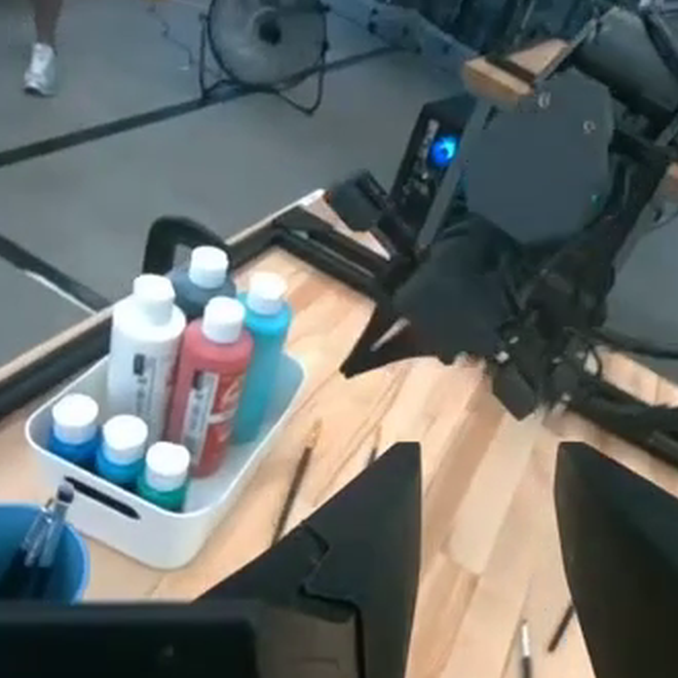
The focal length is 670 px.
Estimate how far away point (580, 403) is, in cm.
82.1
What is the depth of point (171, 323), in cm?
48.0
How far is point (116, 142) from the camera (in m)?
2.454
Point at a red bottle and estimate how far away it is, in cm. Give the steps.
Position in the image: (214, 344)
Edge pixels: (176, 380), (241, 392)
Apparent size = √((241 − 176)² + (392 − 380)²) = 66 px
Real size ≈ 4.7 cm
Distance = focal length × real size ÷ apparent size = 670 × 4.7 ÷ 66 = 47.7 cm
